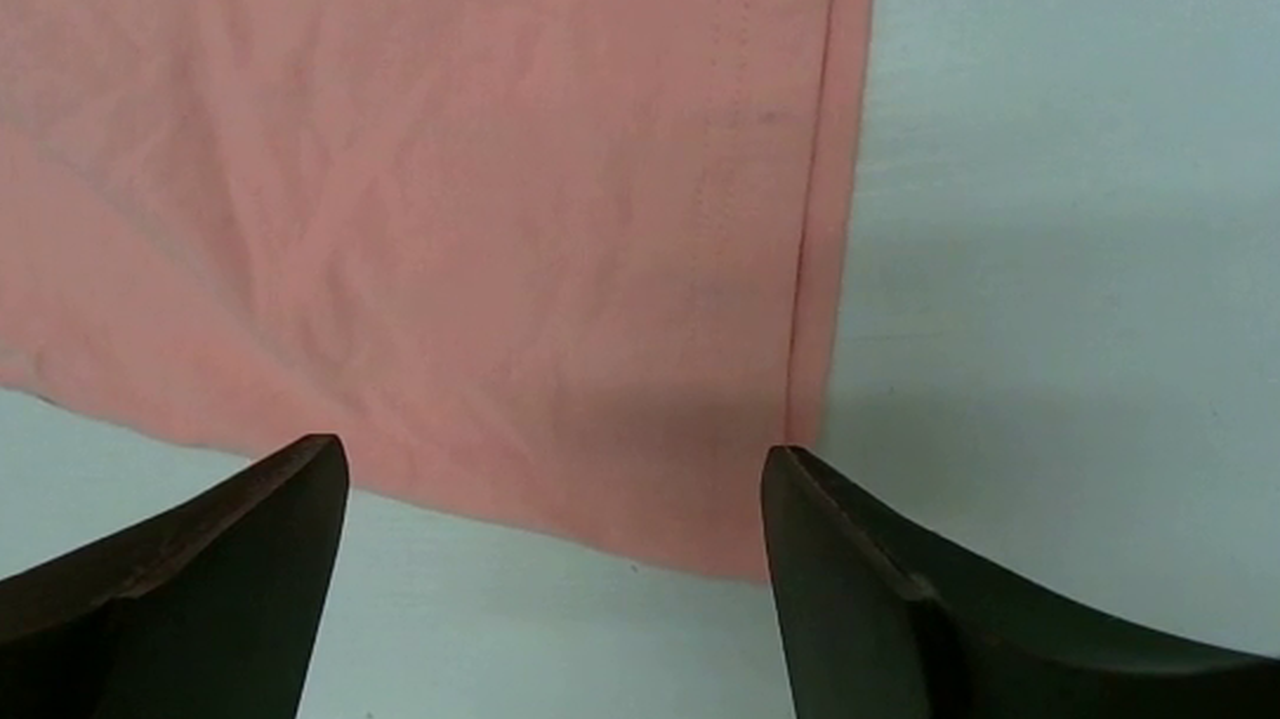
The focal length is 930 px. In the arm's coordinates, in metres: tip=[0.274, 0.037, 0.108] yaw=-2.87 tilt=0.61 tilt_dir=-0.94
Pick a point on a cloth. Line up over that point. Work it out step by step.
Cloth: pixel (408, 119)
Where the gripper would land: (656, 311)
Gap right in the picture ≈ -0.066 m
Gap up in the picture ≈ 0.047 m
Picture right, in the arm's axes = (cos(yaw), sin(yaw)) = (cos(-2.87), sin(-2.87)) = (-0.963, -0.268)
Picture up, in the arm's axes = (-sin(yaw), cos(yaw)) = (0.268, -0.963)
Move = gap right × picture right + gap up × picture up = -0.066 × (-0.963, -0.268) + 0.047 × (0.268, -0.963) = (0.076, -0.028) m
Target = tip + move = (0.274, 0.037) + (0.076, -0.028) = (0.350, 0.009) m
Distance to move = √(0.076² + (-0.028)²) = 0.081 m
Lined up to begin with (within 0.02 m)? 0.081 ≥ 0.02, so no
